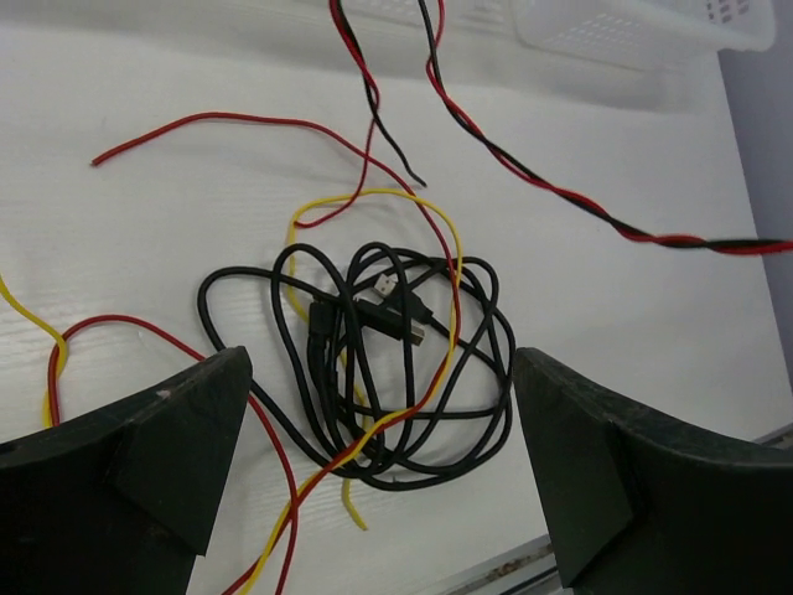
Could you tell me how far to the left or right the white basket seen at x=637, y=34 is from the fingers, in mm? right 201 mm
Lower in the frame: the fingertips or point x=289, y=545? point x=289, y=545
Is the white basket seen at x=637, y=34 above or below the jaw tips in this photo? above
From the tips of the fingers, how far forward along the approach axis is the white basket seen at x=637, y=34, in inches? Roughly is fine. ~13 in
